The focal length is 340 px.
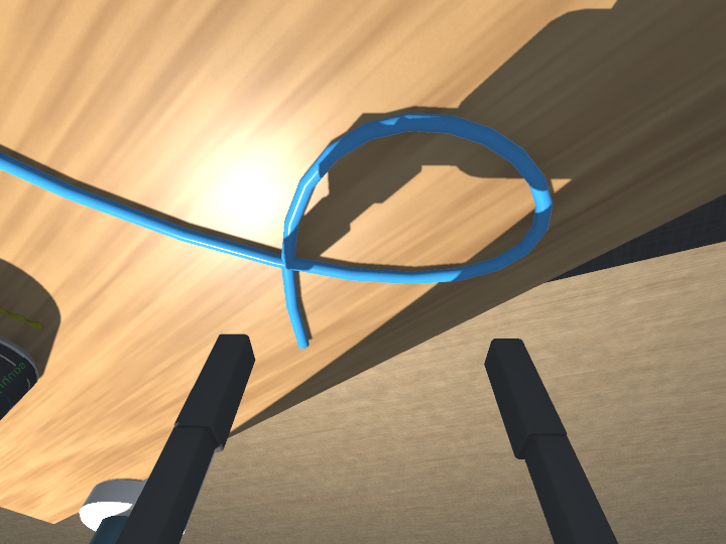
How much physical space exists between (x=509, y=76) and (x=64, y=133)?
162 mm

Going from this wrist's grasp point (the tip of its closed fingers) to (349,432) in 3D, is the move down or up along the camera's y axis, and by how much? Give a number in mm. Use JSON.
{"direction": "down", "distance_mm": 787}

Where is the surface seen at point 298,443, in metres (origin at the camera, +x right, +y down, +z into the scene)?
(-0.339, 0.911, 1.809)

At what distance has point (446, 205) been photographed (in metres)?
0.139

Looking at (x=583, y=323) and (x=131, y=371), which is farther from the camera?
(x=583, y=323)

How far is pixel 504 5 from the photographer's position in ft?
0.335

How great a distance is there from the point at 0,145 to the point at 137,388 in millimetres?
151

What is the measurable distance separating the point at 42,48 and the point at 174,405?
0.660 feet

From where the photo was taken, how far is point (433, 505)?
7.190ft

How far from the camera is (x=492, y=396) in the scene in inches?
59.81

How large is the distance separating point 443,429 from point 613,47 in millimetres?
1820

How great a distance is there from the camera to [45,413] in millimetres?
239

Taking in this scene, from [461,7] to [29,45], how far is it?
13.9 cm

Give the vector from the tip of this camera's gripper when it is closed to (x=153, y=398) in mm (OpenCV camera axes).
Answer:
(-140, 55, 99)

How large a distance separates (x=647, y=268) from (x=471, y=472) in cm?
144.7

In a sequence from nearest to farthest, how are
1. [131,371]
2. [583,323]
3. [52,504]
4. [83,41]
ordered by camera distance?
1. [83,41]
2. [131,371]
3. [52,504]
4. [583,323]

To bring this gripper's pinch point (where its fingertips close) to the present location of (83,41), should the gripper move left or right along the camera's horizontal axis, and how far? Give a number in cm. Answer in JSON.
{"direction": "left", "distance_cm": 9.3}

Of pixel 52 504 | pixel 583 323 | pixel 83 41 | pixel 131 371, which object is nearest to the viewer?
pixel 83 41

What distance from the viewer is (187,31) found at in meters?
0.108

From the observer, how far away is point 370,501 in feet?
7.178

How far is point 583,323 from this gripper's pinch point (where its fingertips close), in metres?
1.396

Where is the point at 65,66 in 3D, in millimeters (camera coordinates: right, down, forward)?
(-101, -69, 115)

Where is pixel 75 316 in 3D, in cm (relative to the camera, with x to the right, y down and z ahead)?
(-15.5, 2.4, 18.4)

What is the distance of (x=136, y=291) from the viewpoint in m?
0.172

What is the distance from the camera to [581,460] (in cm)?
181.3

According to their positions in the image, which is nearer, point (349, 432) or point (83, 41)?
point (83, 41)

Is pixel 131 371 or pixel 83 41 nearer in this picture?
pixel 83 41
